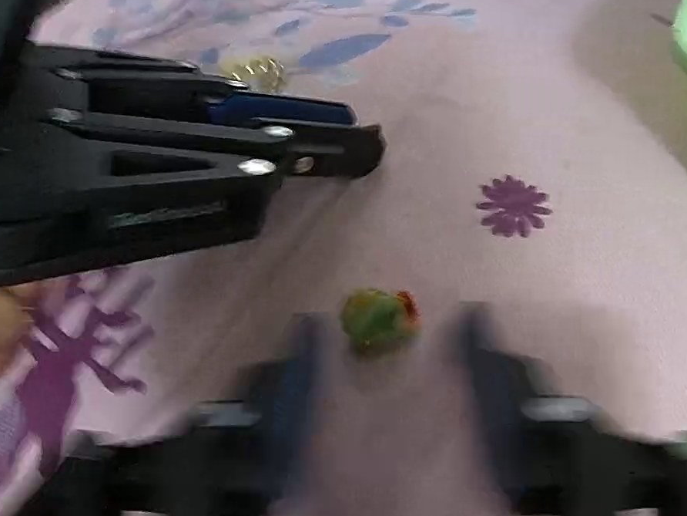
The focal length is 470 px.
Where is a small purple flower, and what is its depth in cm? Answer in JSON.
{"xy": [515, 206], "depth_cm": 15.3}
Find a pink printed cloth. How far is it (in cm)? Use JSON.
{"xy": [515, 70], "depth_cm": 20.8}
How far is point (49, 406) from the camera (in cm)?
12.3
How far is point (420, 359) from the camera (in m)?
0.12
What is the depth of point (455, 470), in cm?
10.0
